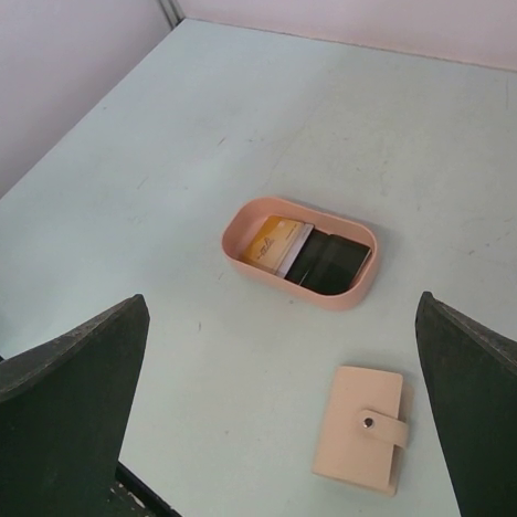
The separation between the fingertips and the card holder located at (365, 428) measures 33.5 centimeters.
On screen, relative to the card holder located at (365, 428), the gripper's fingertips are higher.
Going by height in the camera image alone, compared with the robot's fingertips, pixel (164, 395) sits lower.
